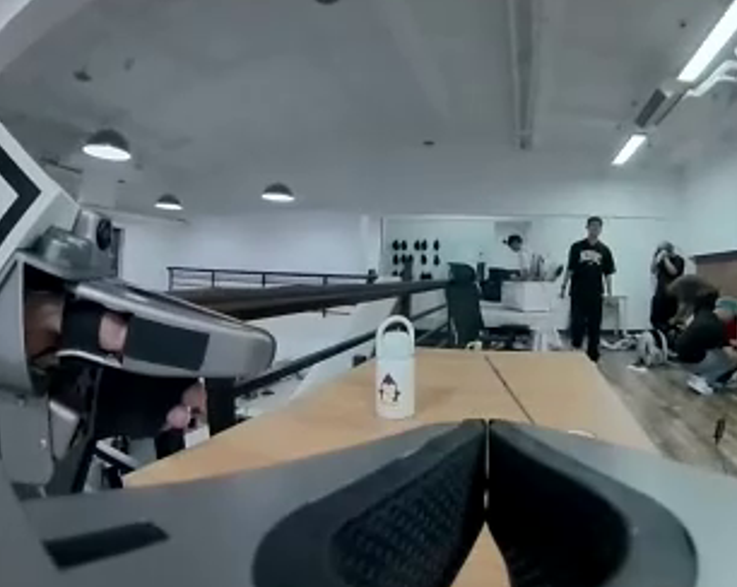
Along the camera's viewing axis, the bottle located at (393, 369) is 0.77 m out.
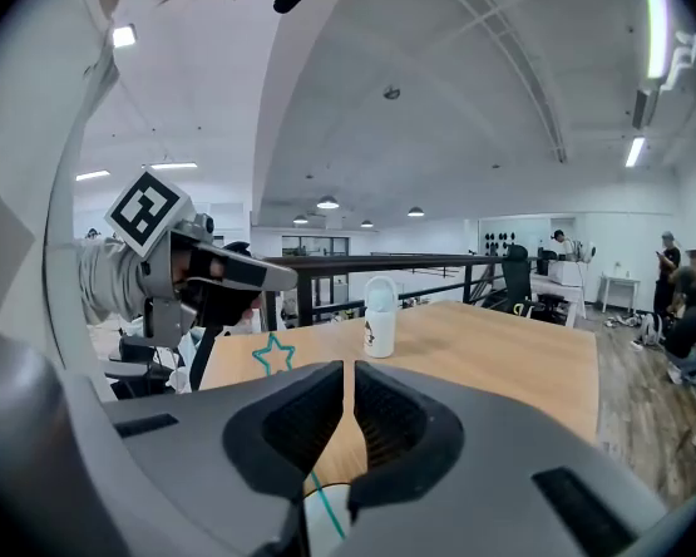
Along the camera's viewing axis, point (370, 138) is 3.20 m out.
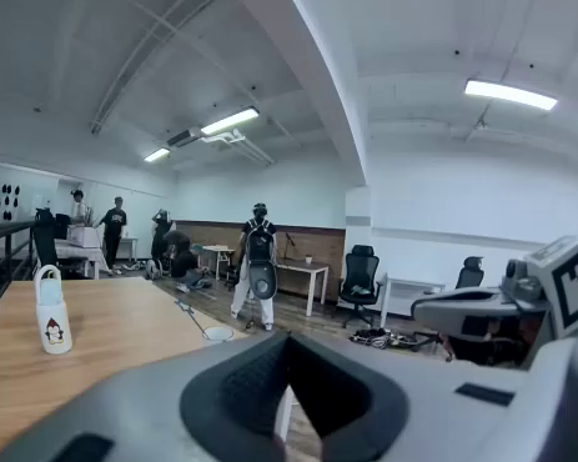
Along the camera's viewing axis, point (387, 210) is 2.92 m out.
